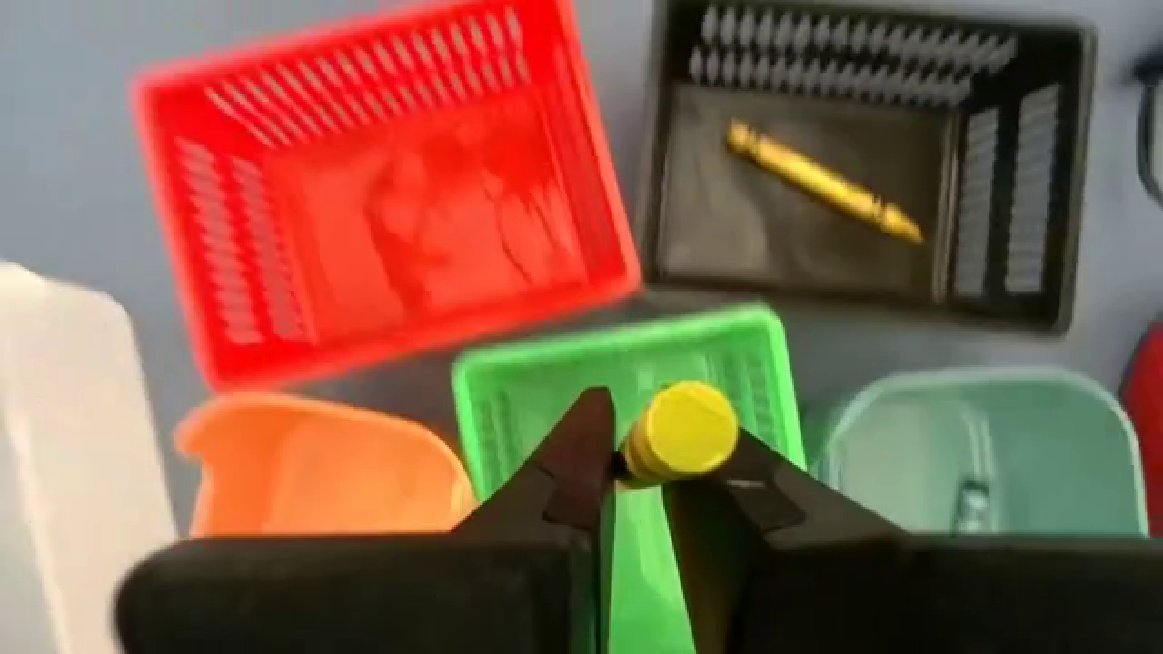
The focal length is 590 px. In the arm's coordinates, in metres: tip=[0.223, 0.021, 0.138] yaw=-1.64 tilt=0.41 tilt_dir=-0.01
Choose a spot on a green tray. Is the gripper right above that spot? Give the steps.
Green tray: pixel (664, 360)
Going straight down, the gripper lands at: (612, 382)
Offset right in the picture: about 0.022 m
Offset up in the picture: about 0.009 m
Picture right, in the arm's axes = (cos(yaw), sin(yaw)) = (cos(-1.64), sin(-1.64)) = (-0.069, -0.998)
Picture up, in the arm's axes = (-sin(yaw), cos(yaw)) = (0.998, -0.069)
Move = offset right * picture right + offset up * picture up = 0.022 * (-0.069, -0.998) + 0.009 * (0.998, -0.069) = (0.007, -0.023) m
Goal = tip + move = (0.223, 0.021) + (0.007, -0.023) = (0.230, -0.002) m
Distance to move = sqrt(0.007^2 + (-0.023)^2) = 0.024 m
Lined up (within 0.02 m)? 0.024 >= 0.02, so no
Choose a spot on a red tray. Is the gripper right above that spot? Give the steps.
Red tray: pixel (382, 169)
Going straight down, the gripper lands at: (612, 382)
Offset right in the picture: about -0.097 m
Offset up in the picture: about 0.090 m
Picture right, in the arm's axes = (cos(yaw), sin(yaw)) = (cos(-1.64), sin(-1.64)) = (-0.069, -0.998)
Picture up, in the arm's axes = (-sin(yaw), cos(yaw)) = (0.998, -0.069)
Move = offset right * picture right + offset up * picture up = -0.097 * (-0.069, -0.998) + 0.090 * (0.998, -0.069) = (0.097, 0.091) m
Goal = tip + move = (0.223, 0.021) + (0.097, 0.091) = (0.320, 0.112) m
Distance to move = sqrt(0.097^2 + 0.091^2) = 0.133 m
Lined up (within 0.02 m)? 0.133 >= 0.02, so no
